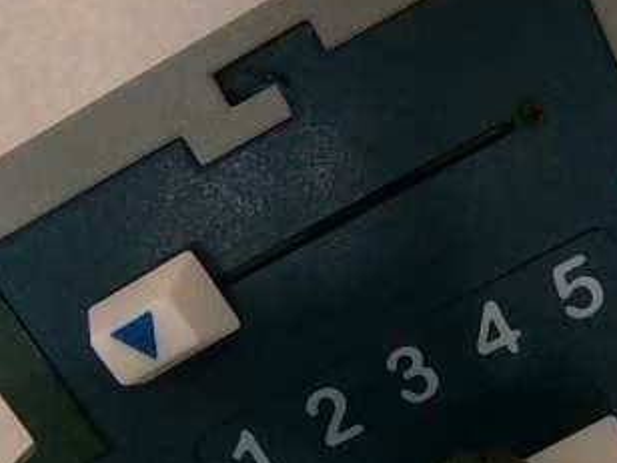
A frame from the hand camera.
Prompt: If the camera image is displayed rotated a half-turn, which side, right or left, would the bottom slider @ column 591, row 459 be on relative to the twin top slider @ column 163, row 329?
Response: left

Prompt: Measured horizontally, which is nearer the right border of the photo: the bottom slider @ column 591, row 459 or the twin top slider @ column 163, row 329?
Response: the bottom slider

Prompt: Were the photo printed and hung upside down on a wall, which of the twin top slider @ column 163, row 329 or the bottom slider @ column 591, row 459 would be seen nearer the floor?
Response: the twin top slider

